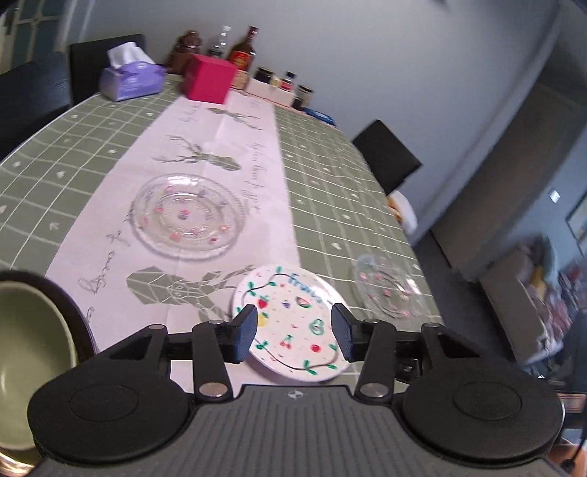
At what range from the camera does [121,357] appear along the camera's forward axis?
0.225 ft

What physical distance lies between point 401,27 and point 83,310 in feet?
4.422

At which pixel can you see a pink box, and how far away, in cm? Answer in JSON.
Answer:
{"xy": [208, 79], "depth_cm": 62.7}

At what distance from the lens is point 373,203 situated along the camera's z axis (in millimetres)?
642

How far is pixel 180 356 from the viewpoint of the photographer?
0.280ft

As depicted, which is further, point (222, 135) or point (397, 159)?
point (397, 159)

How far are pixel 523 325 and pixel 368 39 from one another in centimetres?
241.2

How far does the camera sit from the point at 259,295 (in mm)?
301

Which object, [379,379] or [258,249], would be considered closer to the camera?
[379,379]

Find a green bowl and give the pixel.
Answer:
(33, 349)

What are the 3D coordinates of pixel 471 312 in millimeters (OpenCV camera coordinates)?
(1579, 601, 2025)

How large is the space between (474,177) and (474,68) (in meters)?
1.718

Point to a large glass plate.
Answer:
(187, 217)

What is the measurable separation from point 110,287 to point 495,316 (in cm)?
283.2

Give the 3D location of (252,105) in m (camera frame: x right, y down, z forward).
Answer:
(-0.137, -0.458, 0.816)

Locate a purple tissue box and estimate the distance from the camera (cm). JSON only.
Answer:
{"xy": [130, 79], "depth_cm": 47.3}

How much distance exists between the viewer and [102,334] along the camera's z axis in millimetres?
191

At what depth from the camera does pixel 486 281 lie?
7.232 feet

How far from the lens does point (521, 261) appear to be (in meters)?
1.895

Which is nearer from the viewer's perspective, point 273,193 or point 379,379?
point 379,379

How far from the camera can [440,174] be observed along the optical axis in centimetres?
137.8
